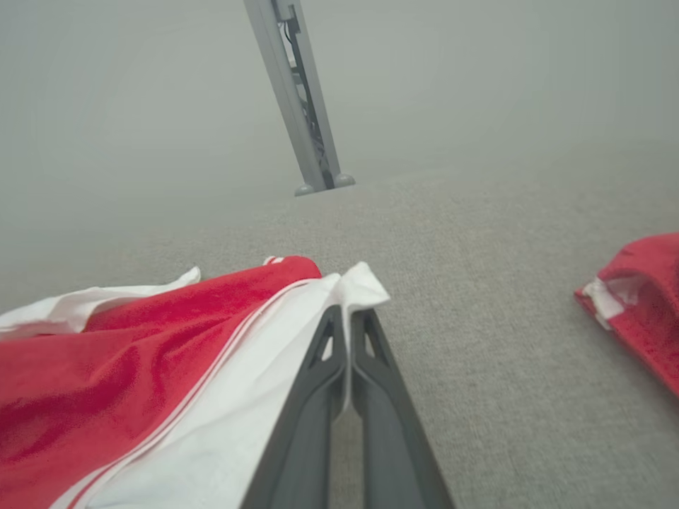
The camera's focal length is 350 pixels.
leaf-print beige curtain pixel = Not visible.
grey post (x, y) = 302,107
